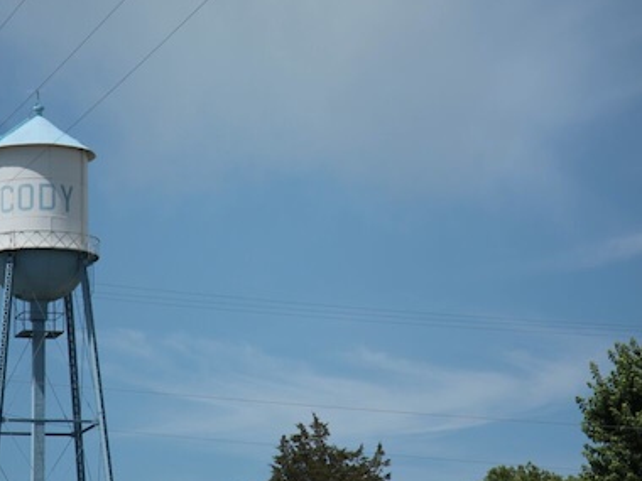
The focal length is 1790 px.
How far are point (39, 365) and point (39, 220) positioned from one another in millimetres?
4573

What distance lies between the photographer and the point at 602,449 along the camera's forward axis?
49492 mm

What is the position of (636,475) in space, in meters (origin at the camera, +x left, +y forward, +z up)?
(-8.42, 48.00, -6.28)

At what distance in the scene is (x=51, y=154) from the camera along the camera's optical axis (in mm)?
57045

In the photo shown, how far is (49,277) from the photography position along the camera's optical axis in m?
56.5

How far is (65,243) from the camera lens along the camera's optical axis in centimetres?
5621

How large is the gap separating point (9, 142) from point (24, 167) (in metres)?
1.02

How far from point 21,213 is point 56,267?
2.04 m

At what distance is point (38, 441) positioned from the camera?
5527cm

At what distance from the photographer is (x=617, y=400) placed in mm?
49823

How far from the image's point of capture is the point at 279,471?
71.0 meters

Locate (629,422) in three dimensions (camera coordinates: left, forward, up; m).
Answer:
(-8.33, 48.51, -4.93)

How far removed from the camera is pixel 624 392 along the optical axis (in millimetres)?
49484

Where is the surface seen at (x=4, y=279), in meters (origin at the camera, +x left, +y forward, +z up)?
(10.03, 56.64, -1.23)

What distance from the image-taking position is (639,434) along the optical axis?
48133mm

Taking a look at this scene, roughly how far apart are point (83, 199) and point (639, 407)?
62.8 feet
